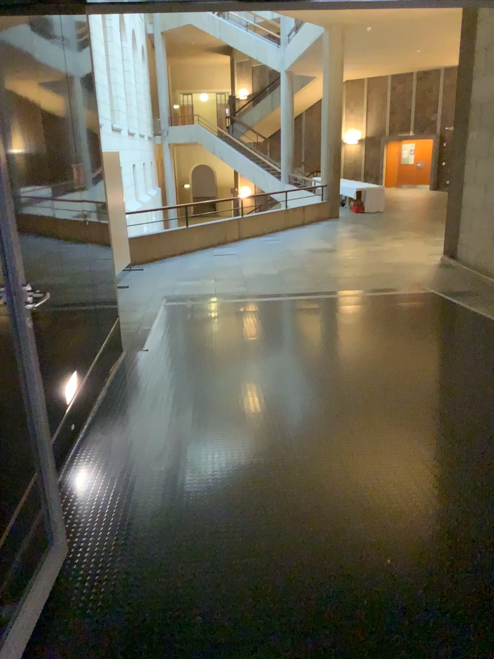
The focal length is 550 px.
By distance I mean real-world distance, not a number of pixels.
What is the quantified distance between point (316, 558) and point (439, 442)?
4.06ft

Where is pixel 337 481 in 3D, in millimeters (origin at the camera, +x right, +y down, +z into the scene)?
(447, 780, 2684)

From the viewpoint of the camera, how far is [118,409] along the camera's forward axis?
368 centimetres

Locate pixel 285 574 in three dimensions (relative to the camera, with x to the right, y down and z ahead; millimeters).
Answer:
(150, 955, 2076)

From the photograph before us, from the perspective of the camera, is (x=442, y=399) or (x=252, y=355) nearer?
(x=442, y=399)

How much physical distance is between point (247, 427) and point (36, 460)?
5.21 ft

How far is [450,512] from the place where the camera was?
2418 mm

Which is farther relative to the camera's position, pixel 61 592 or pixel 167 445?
pixel 167 445

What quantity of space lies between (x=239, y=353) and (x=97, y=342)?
3.95 feet

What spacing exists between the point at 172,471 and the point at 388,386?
5.76 ft

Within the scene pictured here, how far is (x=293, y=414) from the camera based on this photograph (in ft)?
11.5

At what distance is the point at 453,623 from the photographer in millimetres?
1805

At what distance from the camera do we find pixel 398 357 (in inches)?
173

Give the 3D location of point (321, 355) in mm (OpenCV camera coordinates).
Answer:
(632, 275, 4570)

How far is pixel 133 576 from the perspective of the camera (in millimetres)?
2076

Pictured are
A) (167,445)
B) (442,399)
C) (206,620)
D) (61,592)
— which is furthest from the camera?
(442,399)

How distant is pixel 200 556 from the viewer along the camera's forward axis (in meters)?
2.18

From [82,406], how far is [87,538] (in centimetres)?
115

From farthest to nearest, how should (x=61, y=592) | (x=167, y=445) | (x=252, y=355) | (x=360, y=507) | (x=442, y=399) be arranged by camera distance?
(x=252, y=355), (x=442, y=399), (x=167, y=445), (x=360, y=507), (x=61, y=592)

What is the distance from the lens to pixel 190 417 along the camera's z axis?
3.53 m

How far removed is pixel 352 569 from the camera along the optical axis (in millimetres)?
2086

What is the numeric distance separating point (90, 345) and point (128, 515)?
189 centimetres

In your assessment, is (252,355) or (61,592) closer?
(61,592)
